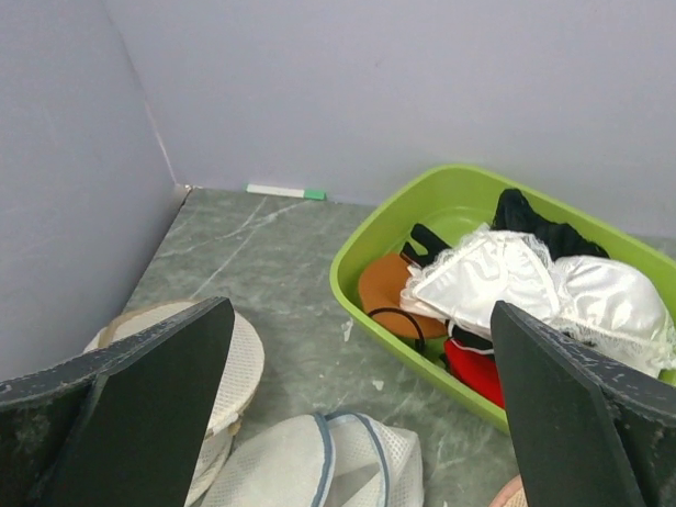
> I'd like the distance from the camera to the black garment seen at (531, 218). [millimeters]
540
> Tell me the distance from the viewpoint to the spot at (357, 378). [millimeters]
521
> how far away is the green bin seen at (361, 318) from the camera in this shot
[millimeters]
476
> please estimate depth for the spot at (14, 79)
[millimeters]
457
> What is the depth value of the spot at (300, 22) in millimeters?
528
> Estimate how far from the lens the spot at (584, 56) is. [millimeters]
478
